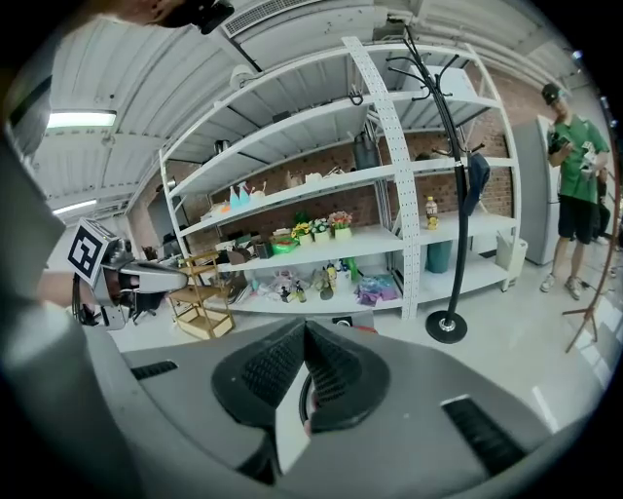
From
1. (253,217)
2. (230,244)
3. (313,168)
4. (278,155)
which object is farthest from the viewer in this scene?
(253,217)

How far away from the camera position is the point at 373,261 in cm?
145.6

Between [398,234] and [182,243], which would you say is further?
[182,243]

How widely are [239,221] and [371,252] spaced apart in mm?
1594

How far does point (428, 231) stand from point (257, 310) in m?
1.472

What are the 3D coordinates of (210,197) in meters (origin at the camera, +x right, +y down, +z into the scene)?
(-1.307, -0.695, 1.715)

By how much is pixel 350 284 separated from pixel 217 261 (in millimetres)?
1308

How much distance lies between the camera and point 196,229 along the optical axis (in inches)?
45.11

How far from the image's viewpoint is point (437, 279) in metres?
0.933

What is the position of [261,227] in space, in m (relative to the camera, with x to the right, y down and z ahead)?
(-0.558, -0.257, 1.710)

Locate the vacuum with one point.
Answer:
(362,327)

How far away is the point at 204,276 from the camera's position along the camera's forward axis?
1940mm

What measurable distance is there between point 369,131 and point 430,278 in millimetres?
1349

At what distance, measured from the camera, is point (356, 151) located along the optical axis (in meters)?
0.733

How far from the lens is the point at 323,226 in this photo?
1.079 metres

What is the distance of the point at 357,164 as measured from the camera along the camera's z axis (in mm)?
769

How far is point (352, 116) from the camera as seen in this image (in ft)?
2.346

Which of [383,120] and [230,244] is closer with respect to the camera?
[383,120]
